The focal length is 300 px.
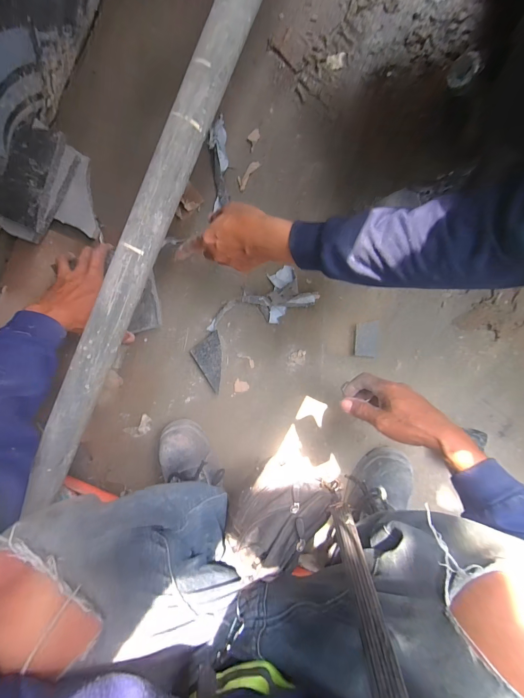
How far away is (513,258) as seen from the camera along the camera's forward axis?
0.261 meters

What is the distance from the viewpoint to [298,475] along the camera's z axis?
61.7 cm

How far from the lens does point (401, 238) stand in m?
0.291

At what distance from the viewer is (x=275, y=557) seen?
1.308 ft

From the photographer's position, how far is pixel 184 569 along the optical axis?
298 mm

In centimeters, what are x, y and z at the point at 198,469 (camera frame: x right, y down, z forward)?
(-12.0, 22.8, 56.8)

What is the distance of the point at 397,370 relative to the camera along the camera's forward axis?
61.9cm

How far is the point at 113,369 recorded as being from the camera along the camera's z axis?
609mm

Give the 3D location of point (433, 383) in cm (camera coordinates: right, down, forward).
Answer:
(35.3, 7.0, 61.7)

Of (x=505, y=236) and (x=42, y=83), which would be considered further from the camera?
(x=42, y=83)

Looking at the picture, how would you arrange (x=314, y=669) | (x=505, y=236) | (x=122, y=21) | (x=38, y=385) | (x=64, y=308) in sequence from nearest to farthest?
(x=505, y=236)
(x=314, y=669)
(x=38, y=385)
(x=64, y=308)
(x=122, y=21)

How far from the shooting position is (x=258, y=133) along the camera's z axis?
1.898 ft

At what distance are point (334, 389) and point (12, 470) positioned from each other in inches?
20.20

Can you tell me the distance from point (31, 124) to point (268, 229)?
0.538 metres

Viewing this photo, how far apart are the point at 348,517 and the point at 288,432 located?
26.2 centimetres

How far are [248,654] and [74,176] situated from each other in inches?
30.75

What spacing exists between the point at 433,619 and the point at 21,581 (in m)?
0.307

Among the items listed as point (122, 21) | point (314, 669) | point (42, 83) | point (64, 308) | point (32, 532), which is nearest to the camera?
point (32, 532)

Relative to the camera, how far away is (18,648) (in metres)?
0.180

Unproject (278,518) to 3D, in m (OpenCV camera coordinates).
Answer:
(0.024, 0.240, 0.426)

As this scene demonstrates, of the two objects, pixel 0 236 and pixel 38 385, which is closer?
pixel 38 385

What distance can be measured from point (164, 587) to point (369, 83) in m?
0.826

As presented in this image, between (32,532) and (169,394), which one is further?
(169,394)
